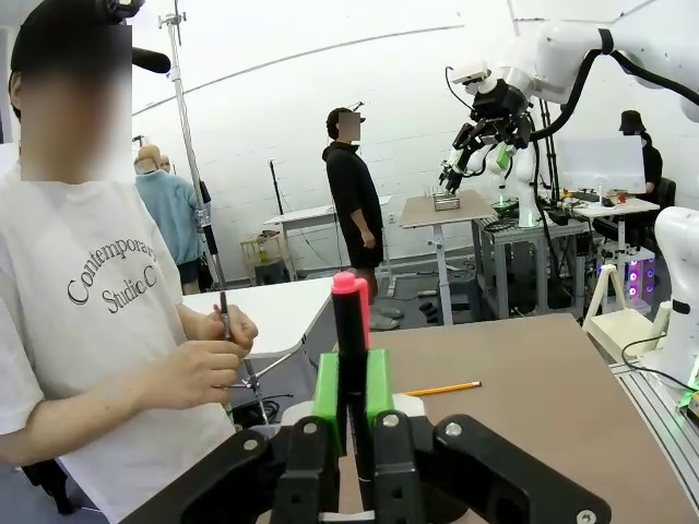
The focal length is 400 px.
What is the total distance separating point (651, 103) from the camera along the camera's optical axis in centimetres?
296.2

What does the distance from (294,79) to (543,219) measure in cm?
312.4

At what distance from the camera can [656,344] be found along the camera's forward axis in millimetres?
872

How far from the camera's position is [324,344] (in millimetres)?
3023

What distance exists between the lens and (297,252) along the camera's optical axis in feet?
14.963

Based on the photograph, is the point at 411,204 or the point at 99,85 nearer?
the point at 99,85

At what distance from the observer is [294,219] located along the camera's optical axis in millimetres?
3550

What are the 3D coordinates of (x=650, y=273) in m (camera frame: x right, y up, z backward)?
(2.125, -0.016, -2.265)

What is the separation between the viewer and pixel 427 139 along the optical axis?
3.955 m

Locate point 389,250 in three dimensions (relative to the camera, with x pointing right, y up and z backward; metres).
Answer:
(0.424, 0.234, -4.472)

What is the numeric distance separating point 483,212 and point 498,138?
1.814 metres

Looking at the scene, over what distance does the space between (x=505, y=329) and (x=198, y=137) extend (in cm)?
449.4

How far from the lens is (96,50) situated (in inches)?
13.44

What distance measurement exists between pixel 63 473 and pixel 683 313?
269.6 centimetres

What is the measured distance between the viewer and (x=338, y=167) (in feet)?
8.287

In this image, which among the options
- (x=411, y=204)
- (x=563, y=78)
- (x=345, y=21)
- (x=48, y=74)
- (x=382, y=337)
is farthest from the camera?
(x=345, y=21)

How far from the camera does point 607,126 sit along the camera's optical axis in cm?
351.2

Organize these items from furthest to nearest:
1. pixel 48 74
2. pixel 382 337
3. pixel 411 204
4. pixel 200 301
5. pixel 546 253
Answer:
pixel 411 204, pixel 546 253, pixel 200 301, pixel 382 337, pixel 48 74

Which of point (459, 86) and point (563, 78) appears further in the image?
point (459, 86)

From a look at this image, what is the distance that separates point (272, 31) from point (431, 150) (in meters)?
2.266

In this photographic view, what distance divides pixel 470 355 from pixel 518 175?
72.38 inches

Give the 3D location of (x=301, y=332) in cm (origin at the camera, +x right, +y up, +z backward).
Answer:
(-13.9, -17.1, -109.3)
